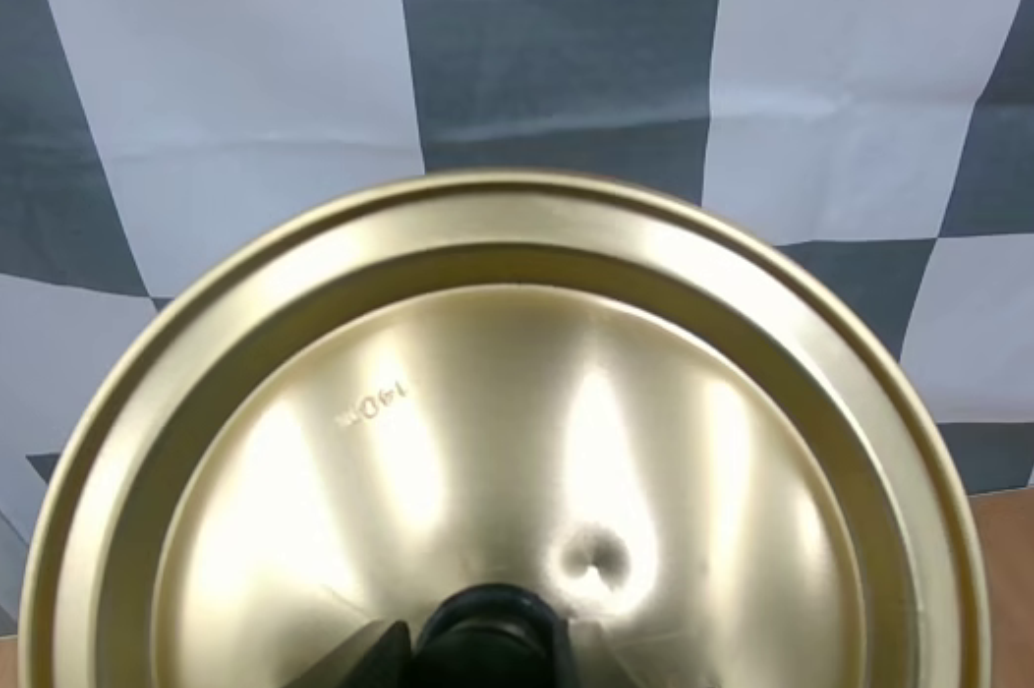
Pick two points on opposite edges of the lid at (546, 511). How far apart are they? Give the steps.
Actual span ≈ 17.4 cm
Opposite edges: (63, 460), (977, 558)
Span in pixels = √((977 − 63)² + (558 − 460)²) = 919 px
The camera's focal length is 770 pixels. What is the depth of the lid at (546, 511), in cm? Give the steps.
Depth = focal length × actual span ÷ span in pixels = 770 × 17.4 ÷ 919 = 14.6 cm
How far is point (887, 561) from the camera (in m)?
0.148
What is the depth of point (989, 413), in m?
0.573
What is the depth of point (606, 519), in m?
0.153
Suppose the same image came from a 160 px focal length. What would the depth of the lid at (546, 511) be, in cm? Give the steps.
Depth = focal length × actual span ÷ span in pixels = 160 × 17.4 ÷ 919 = 3.0 cm
